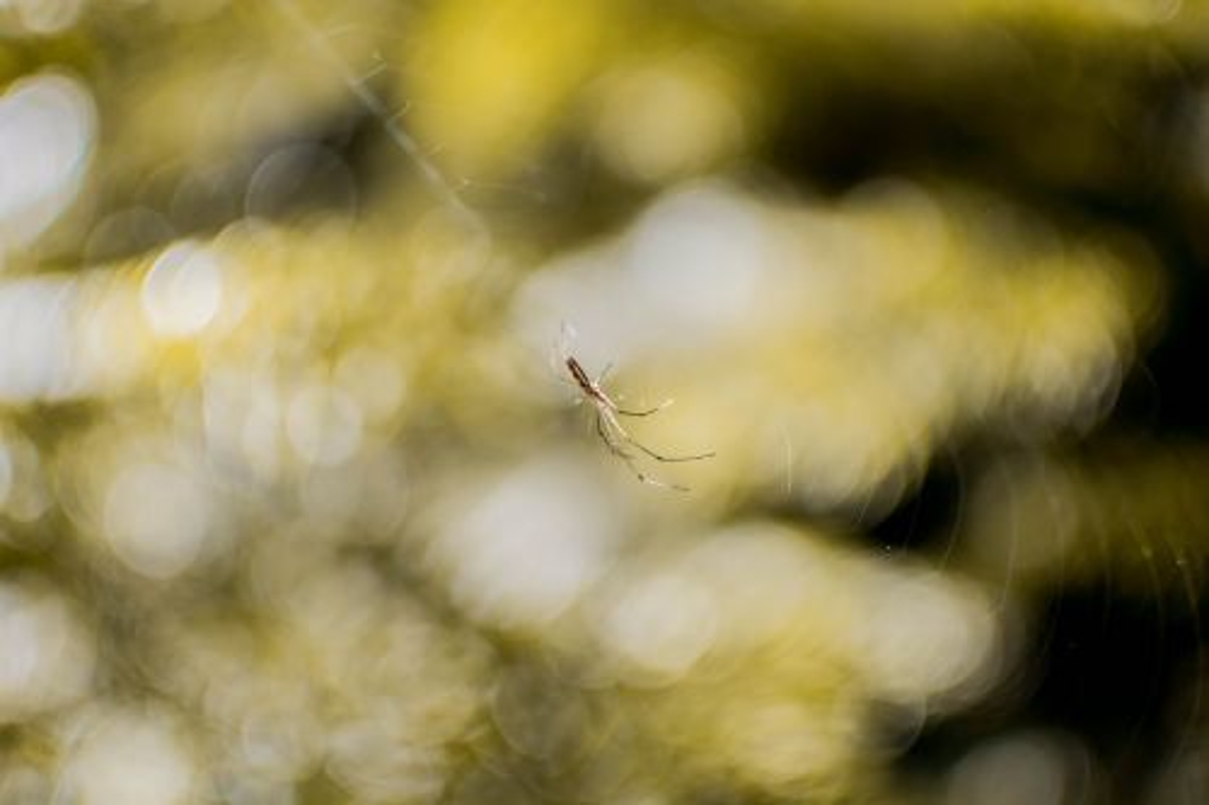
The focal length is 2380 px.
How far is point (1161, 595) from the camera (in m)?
0.359
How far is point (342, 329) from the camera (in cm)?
28.5
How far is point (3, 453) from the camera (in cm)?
29.1
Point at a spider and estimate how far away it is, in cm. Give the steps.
Pixel: (620, 431)
Opposite edges: (564, 358), (685, 489)
Apparent size = √((685 - 564)² + (489 - 358)²) = 178 px
True size ≈ 2.2 cm
Distance = focal length · true size / apparent size = 2380 · 2.2 / 178 = 29.4 cm
